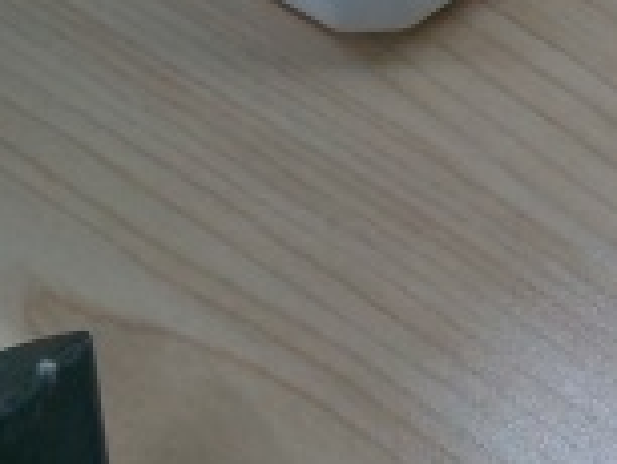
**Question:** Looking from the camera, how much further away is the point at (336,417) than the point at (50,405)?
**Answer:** ~2.5 cm

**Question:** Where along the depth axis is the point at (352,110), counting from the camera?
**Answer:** ~12.6 cm

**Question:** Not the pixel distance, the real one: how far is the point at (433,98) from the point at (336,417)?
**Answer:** ~4.9 cm

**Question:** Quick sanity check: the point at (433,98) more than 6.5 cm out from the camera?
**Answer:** Yes

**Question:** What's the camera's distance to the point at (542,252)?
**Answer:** ~11.0 cm

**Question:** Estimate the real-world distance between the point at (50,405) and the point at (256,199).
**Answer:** ~4.9 cm

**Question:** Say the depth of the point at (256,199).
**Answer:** ~12.1 cm

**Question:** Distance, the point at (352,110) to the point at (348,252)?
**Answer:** ~2.3 cm

